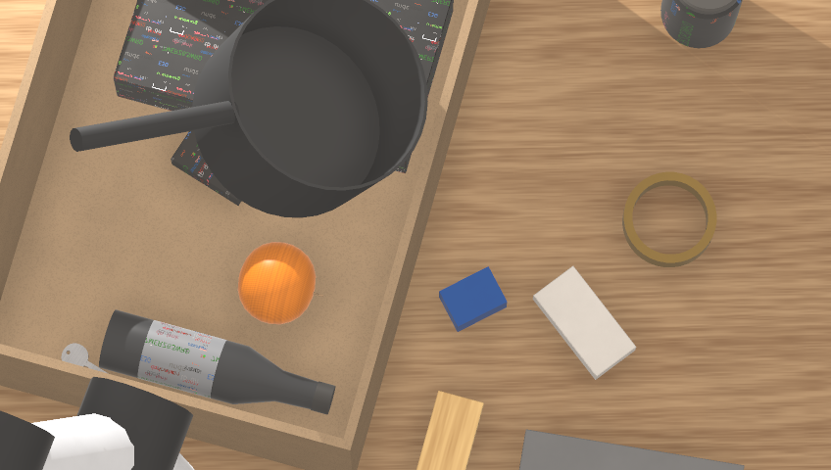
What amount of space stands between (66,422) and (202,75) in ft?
1.347

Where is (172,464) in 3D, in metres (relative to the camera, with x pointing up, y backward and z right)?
(-0.210, -3.527, -0.222)

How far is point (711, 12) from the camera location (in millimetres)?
3791

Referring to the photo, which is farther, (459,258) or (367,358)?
(459,258)

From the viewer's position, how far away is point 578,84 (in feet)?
12.845

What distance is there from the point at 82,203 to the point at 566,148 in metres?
0.492

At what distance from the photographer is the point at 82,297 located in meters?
3.866

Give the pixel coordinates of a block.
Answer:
[472, 299]

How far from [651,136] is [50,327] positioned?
63.6 centimetres

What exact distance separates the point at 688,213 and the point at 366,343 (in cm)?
35.0

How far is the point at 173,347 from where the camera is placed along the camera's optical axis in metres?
3.795

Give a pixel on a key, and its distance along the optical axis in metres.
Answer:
(78, 356), 3.851 metres

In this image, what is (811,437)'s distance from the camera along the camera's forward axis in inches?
151.27

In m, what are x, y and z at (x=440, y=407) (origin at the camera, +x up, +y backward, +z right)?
(-0.171, -3.816, 0.025)

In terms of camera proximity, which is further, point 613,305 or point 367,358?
point 613,305

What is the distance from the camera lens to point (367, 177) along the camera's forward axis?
371.8 cm

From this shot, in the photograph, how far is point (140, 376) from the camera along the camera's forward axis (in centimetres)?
381.1

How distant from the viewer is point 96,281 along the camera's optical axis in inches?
152.33
